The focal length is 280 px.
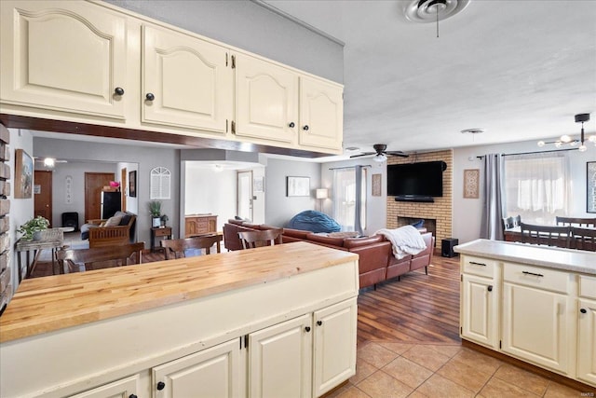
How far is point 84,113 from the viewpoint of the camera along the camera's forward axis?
1239 millimetres

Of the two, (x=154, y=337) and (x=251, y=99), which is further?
(x=251, y=99)

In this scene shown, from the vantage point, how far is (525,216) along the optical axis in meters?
5.50

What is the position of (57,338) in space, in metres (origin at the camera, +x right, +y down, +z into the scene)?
(-0.83, 0.48, 0.98)

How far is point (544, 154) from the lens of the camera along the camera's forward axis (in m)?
5.22

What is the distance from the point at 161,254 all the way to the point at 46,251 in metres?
2.87

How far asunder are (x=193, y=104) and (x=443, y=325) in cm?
315

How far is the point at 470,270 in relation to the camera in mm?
2441

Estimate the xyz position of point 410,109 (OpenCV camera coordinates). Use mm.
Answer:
(1433, -1142, 3619)

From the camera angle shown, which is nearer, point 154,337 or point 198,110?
point 154,337

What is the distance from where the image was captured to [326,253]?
206 centimetres

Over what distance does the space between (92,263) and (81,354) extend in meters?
0.98

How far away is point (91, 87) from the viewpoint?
4.08ft

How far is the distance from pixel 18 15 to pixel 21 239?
398 cm

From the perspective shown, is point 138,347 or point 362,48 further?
point 362,48

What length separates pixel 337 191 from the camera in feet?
30.1

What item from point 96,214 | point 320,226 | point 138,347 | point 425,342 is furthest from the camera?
point 96,214

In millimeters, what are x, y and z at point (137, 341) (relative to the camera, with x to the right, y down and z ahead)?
(-642, 569, 1132)

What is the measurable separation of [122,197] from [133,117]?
812cm

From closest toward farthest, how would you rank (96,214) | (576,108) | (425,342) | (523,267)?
(523,267), (425,342), (576,108), (96,214)

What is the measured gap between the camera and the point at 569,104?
10.8ft

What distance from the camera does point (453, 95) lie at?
3094 mm

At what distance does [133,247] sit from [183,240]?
16.1 inches
